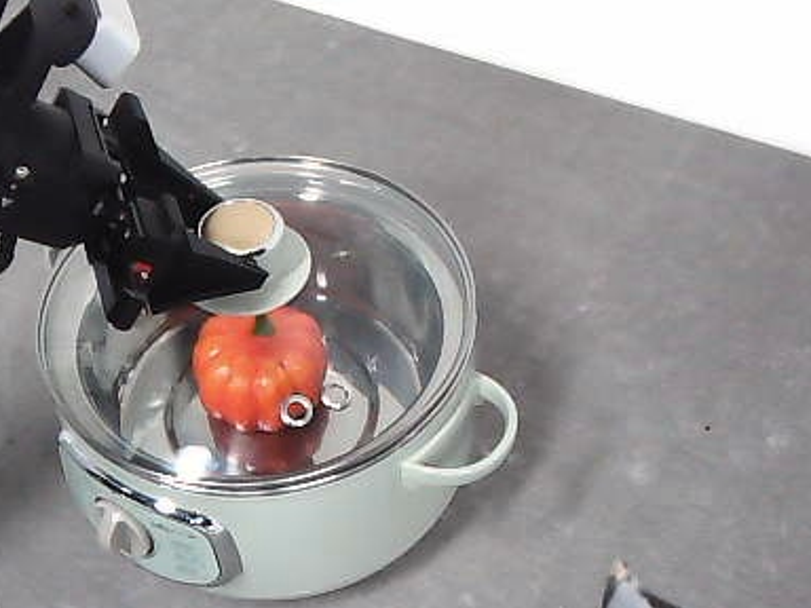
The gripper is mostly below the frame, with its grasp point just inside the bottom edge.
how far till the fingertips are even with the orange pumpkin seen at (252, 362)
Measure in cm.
Approx. 39.4 cm.
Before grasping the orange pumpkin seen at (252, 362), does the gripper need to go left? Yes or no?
Yes.
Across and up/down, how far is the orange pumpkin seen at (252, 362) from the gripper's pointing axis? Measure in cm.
1.0 cm to the left, 9.2 cm down.
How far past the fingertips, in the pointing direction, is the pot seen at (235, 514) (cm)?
Approx. 30.2 cm.
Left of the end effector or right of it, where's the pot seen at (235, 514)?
Left.
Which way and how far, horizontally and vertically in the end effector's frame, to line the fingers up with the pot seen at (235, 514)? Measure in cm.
1.7 cm to the left, 14.1 cm down.
